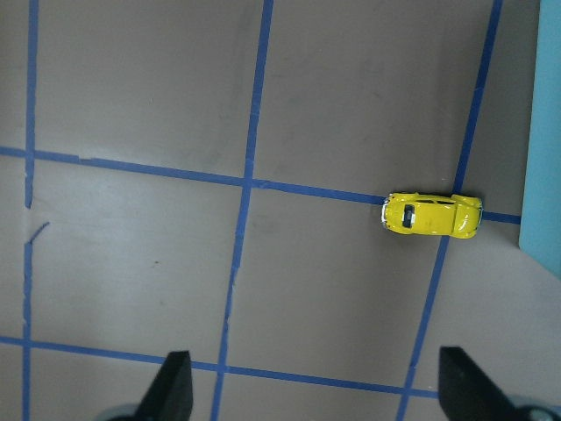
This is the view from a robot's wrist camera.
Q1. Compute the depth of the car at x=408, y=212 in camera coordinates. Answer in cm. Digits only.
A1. 44.1

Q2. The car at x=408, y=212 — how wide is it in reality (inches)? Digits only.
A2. 1.7

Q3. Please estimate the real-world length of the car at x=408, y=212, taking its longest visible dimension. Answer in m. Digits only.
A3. 0.105

